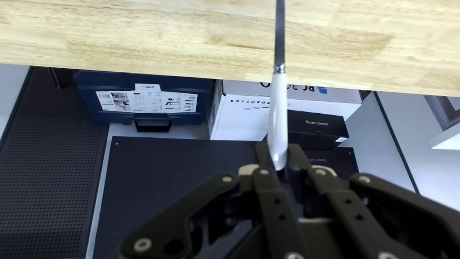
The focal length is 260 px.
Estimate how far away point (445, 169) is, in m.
1.13
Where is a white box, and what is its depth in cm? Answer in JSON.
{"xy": [238, 115], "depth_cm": 78.9}
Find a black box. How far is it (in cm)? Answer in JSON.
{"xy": [318, 131], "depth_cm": 76.5}
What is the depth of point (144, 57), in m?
0.38
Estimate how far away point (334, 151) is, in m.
0.86
